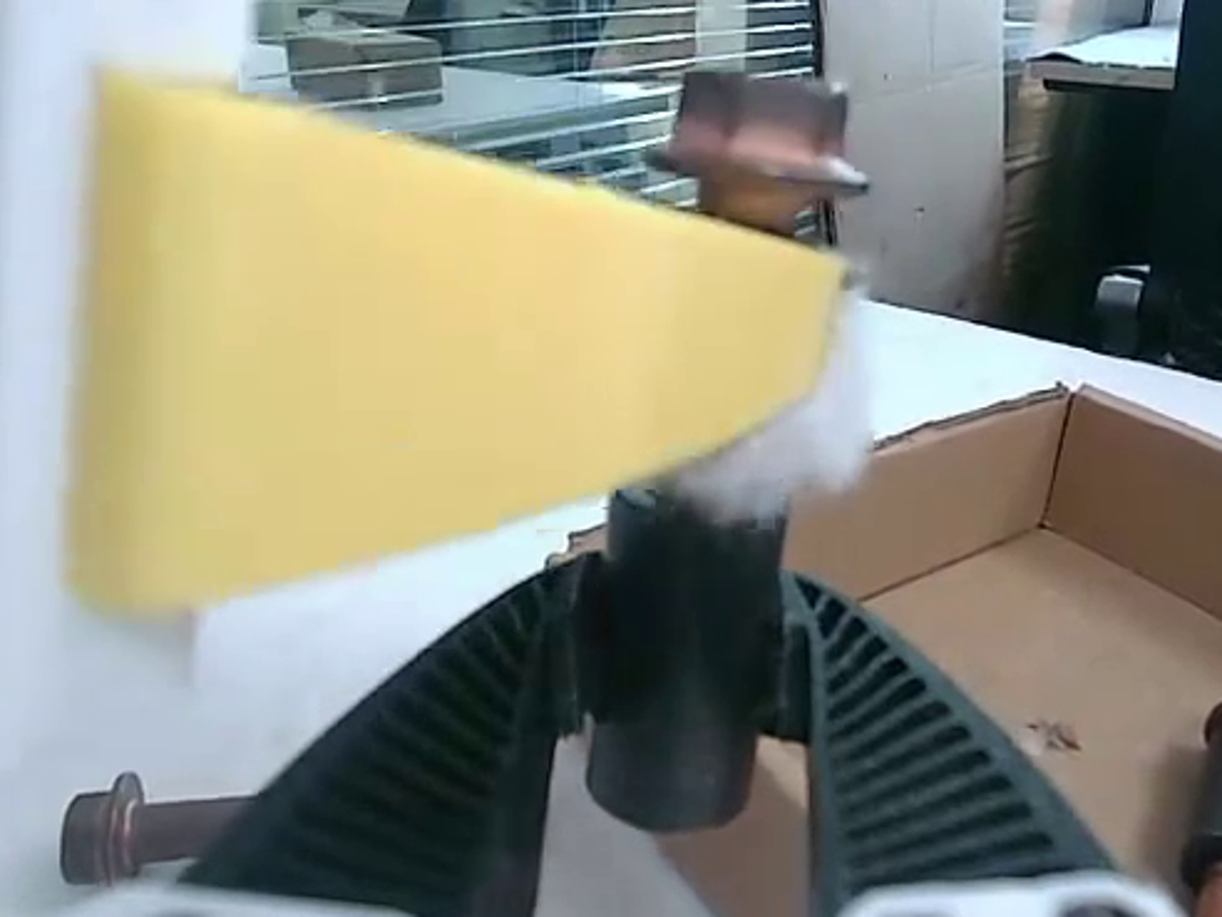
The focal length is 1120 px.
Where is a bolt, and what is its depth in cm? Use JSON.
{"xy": [117, 833], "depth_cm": 19.1}
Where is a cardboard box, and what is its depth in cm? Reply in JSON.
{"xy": [1106, 570], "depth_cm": 28.8}
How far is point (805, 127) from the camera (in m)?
0.11
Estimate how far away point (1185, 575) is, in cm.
27.3
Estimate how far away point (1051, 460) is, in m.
0.30
